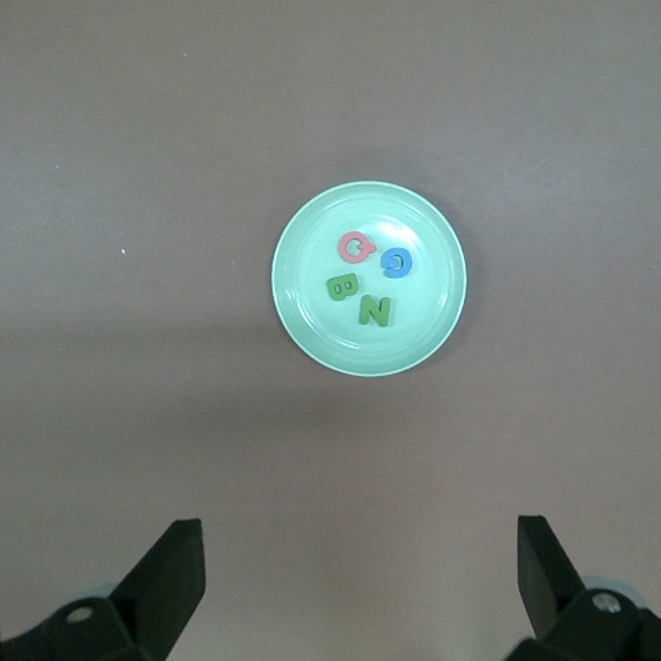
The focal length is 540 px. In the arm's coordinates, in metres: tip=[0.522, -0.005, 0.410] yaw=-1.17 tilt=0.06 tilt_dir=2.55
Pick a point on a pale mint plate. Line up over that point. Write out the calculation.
Pale mint plate: at (369, 262)
Spot straight below the gripper: (401, 332)
Gap right in the image ~ -0.032 m
Gap up in the image ~ 0.073 m
Image right, in the arm's axes = (cos(yaw), sin(yaw)) = (cos(-1.17), sin(-1.17)) = (0.390, -0.921)
Image up, in the arm's axes = (-sin(yaw), cos(yaw)) = (0.921, 0.390)
Move = gap right * image right + gap up * image up = -0.032 * (0.390, -0.921) + 0.073 * (0.921, 0.390) = (0.055, 0.058) m
New position = tip + move = (0.522, -0.005) + (0.055, 0.058) = (0.577, 0.053) m
Length of the move = sqrt(0.055**2 + 0.058**2) = 0.080 m
Already lined up (within 0.02 m)? 0.080 >= 0.02, so no
